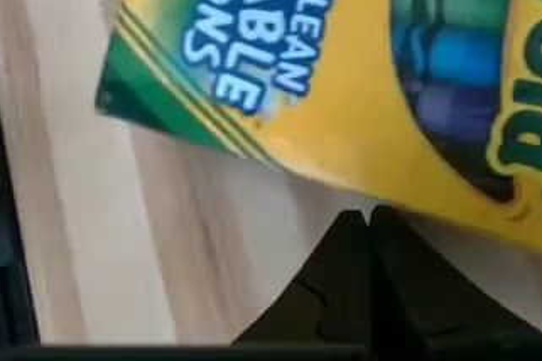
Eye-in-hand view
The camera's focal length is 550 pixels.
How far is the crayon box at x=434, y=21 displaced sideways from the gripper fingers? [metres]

right: 0.009

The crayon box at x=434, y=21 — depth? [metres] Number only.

0.081

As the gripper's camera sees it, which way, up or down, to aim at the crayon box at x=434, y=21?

up

